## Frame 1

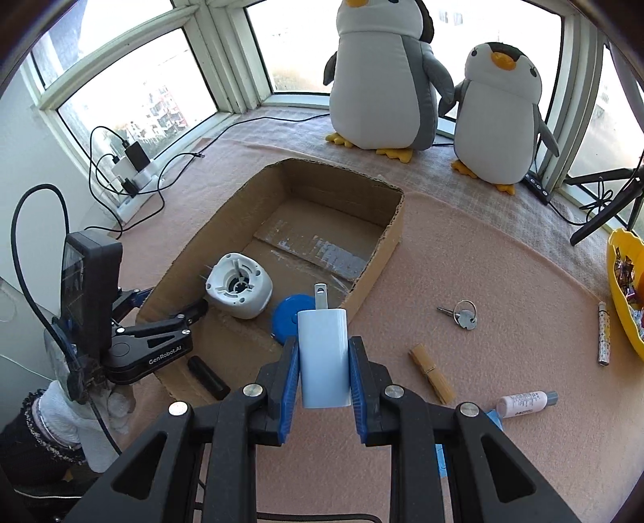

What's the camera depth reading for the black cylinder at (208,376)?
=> Around 20.5 cm.
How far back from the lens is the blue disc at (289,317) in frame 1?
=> About 22.2 cm from the camera.
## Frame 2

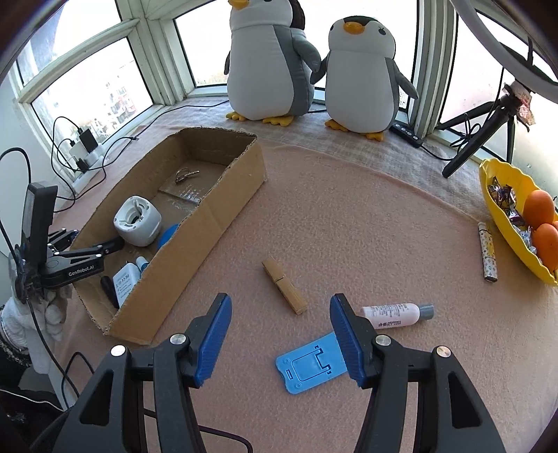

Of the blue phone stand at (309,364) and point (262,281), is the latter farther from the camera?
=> Yep
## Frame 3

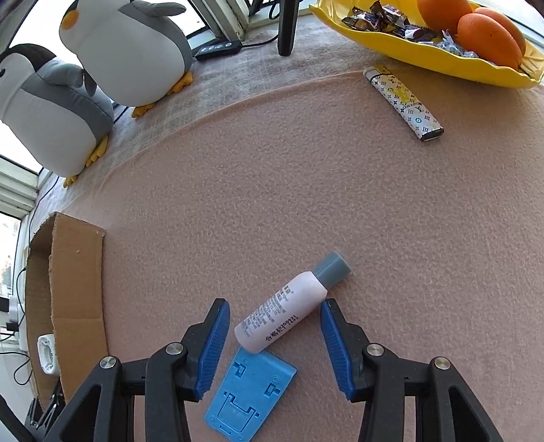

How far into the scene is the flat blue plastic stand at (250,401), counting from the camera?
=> Its depth is about 11.1 cm.
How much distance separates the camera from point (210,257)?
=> It's roughly 15.7 cm from the lens.
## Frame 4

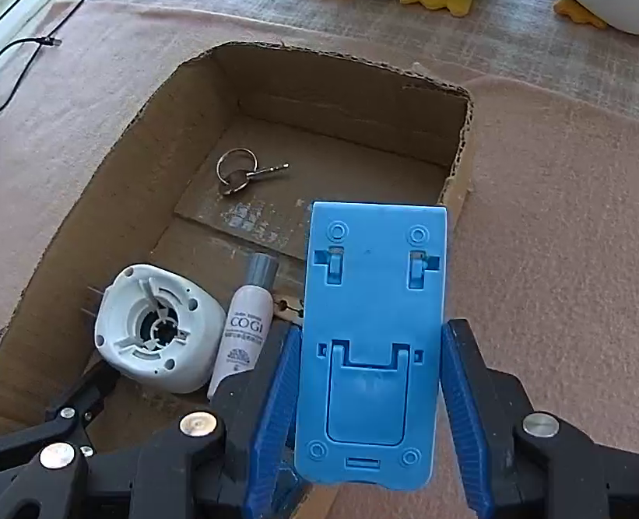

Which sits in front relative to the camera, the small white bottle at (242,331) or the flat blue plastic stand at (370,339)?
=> The flat blue plastic stand, by the look of it.
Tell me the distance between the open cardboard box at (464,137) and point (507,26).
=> Best guess: 17.7 cm.
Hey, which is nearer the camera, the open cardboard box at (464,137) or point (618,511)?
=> Point (618,511), it seems.
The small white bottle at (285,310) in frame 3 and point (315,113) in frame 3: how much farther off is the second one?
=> That's about 5.5 cm.
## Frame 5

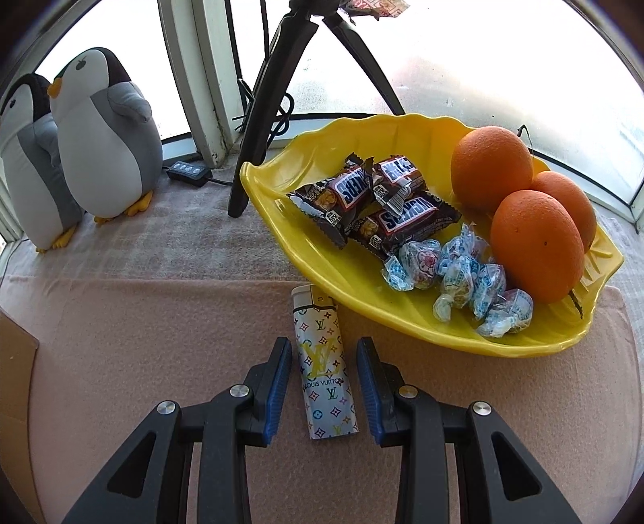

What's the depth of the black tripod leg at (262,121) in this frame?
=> Roughly 14.0 cm.
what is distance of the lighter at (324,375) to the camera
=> The depth is 11.2 cm.
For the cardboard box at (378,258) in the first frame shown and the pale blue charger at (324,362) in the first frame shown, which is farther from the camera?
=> I think the cardboard box.
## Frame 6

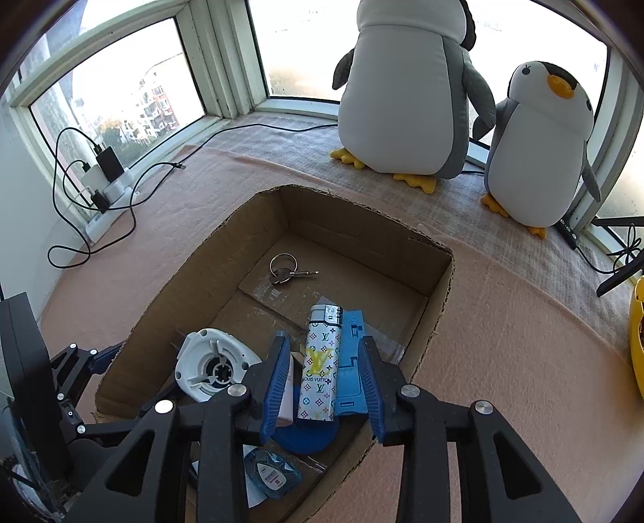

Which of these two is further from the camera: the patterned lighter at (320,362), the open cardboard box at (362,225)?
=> the open cardboard box
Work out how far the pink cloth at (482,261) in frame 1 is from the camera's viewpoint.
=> 23.2 cm, roughly.
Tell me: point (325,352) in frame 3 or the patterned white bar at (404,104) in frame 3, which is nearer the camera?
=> Going with point (325,352) in frame 3.
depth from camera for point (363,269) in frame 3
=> I'd say 12.3 cm.
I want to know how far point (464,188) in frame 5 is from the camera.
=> It's 15.9 cm away.
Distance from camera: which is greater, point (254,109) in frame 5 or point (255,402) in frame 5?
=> Point (254,109) in frame 5 is more distant.
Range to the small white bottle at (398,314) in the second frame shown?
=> Roughly 15.2 cm from the viewpoint.
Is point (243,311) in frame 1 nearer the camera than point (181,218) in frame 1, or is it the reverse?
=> Looks like point (243,311) in frame 1.
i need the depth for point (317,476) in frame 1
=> About 16.5 cm from the camera.
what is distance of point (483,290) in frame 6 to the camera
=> The depth is 20.0 cm.
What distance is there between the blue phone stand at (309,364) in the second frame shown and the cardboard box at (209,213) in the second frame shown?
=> The distance is about 16.1 cm.
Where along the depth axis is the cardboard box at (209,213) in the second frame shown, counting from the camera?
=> It's about 19.6 cm away.
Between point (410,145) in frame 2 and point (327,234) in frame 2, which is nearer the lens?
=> Closer: point (327,234) in frame 2
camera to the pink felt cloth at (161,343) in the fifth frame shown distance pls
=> It's about 13.1 cm away.
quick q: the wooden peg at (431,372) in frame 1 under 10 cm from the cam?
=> Nope
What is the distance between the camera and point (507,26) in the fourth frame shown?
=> The depth is 29.5 cm.
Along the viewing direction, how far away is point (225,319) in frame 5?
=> Close to 14.0 cm.
